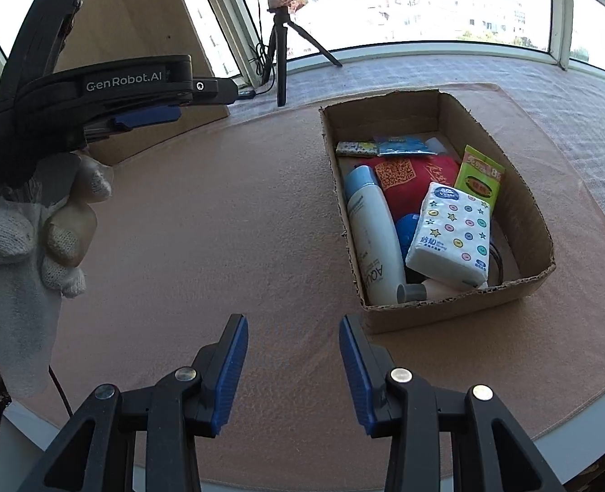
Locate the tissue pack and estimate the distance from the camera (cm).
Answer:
[454,229], 16.7 cm

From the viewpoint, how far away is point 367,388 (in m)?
0.074

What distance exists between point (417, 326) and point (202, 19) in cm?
70.3

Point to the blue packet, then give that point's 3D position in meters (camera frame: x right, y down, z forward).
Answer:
[402,144], at (0.107, -0.108, 0.273)

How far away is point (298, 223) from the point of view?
1.011 ft

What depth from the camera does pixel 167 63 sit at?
9.7cm

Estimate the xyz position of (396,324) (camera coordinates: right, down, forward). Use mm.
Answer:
(72, 59, 198)

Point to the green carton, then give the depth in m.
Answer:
(481, 177), 0.213 m

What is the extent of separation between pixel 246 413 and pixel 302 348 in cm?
7.8

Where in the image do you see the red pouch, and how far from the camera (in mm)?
(413, 180), 238 mm

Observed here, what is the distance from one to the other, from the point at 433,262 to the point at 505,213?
5.44 inches

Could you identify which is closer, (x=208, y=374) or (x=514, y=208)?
(x=208, y=374)

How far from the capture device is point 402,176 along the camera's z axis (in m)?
0.246

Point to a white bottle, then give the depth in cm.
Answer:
(374,234), 22.0 cm

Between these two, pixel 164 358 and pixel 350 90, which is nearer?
pixel 164 358

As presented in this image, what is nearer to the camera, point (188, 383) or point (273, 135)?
point (188, 383)

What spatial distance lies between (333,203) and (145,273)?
0.258m

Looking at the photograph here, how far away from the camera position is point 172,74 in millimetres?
101

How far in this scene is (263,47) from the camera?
46.3 cm

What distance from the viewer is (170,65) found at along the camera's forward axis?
0.098 metres

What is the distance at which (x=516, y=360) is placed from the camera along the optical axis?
0.566 ft

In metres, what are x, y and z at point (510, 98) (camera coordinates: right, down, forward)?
(0.385, -0.271, 0.351)
